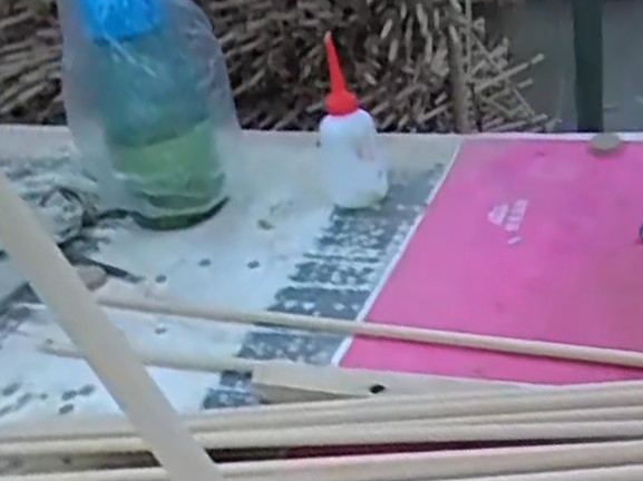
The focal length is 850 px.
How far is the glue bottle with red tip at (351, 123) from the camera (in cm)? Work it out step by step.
Opposite edges: (326, 33), (376, 204)
Physical size ≈ 18.6 cm
Size in pixels = √((376 - 326)² + (204 - 33)²) = 178 px
Distance = focal length · physical size / size in pixels = 850 · 18.6 / 178 = 88.8 cm
